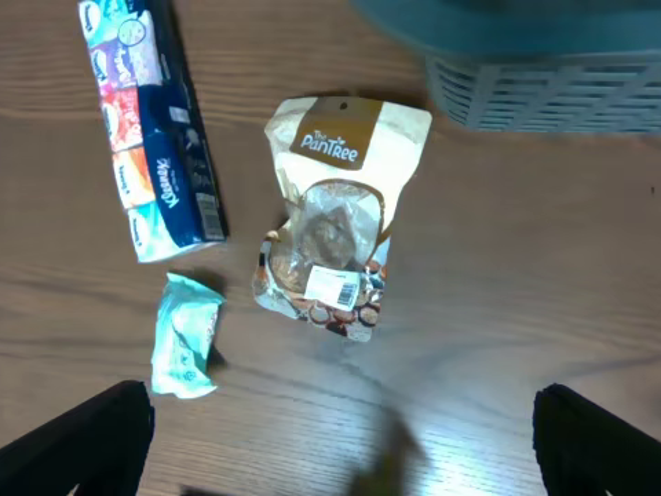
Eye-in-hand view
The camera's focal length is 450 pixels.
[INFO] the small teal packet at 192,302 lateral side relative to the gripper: left
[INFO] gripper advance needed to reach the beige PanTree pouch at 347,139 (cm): 32
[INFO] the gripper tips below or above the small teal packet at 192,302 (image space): below
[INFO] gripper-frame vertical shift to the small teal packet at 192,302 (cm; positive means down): 16
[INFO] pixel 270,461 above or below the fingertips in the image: below
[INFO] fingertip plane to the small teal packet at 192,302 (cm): 29
